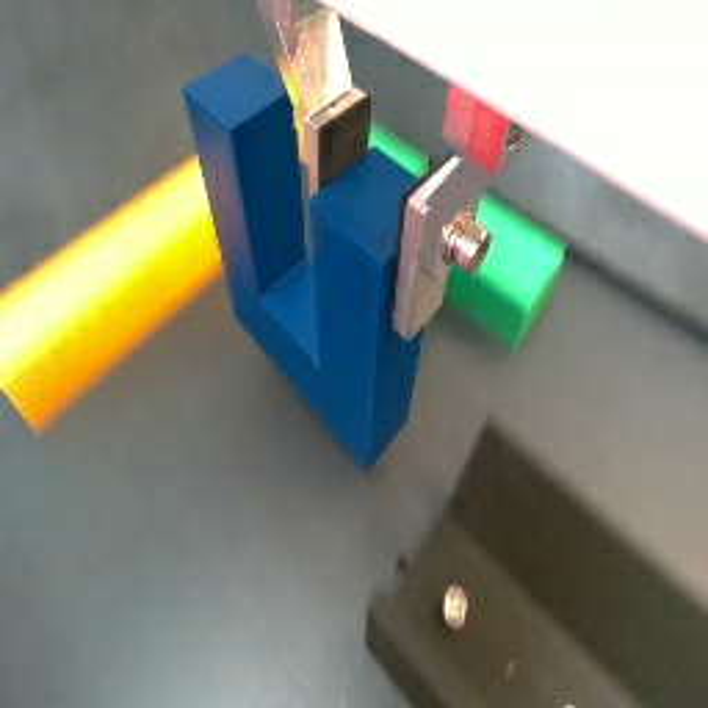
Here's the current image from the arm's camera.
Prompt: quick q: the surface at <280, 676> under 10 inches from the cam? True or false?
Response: True

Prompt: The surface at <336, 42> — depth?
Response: 5.2 inches

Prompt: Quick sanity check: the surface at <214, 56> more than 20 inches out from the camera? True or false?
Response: False

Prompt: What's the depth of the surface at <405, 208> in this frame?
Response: 4.8 inches

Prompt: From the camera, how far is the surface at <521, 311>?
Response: 9.4 inches

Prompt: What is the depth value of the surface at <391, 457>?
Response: 8.9 inches

